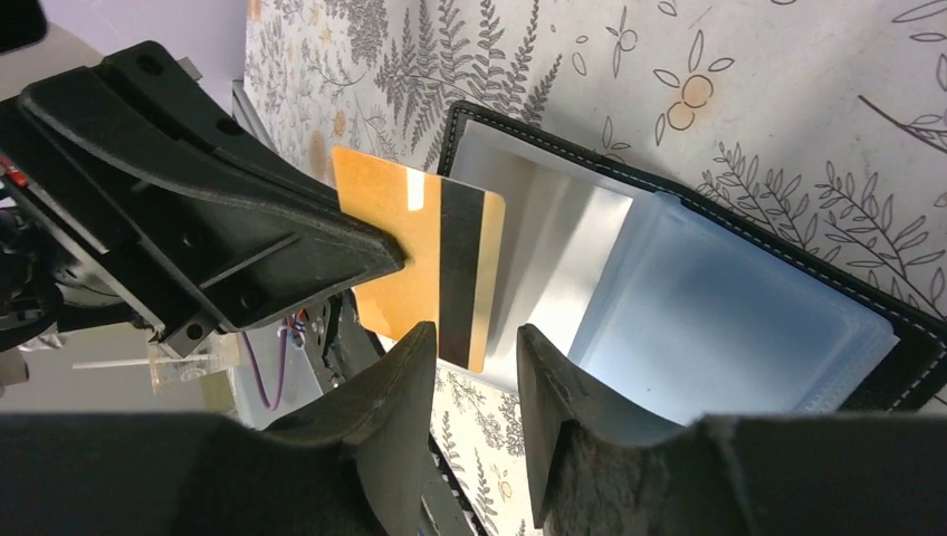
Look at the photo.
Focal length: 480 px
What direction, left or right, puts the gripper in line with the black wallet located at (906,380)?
Right
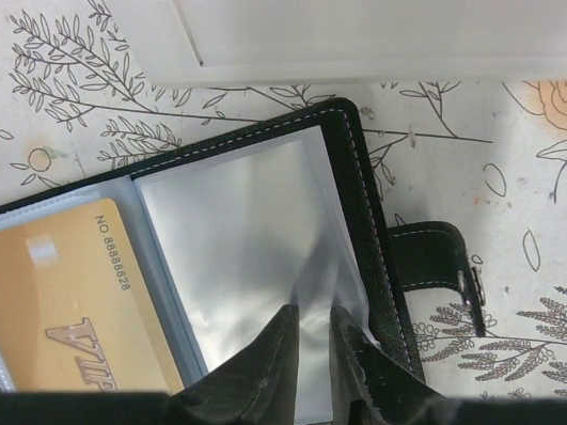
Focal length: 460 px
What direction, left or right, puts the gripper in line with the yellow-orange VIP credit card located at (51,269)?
Left
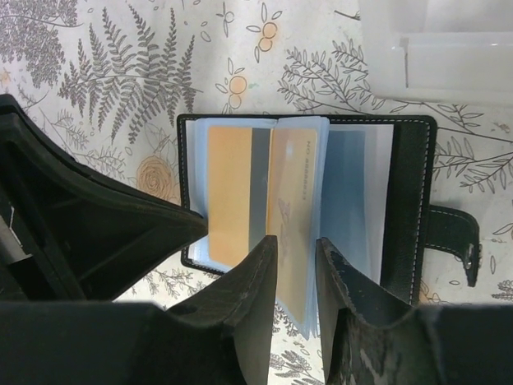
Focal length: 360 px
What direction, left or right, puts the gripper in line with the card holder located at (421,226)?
Right
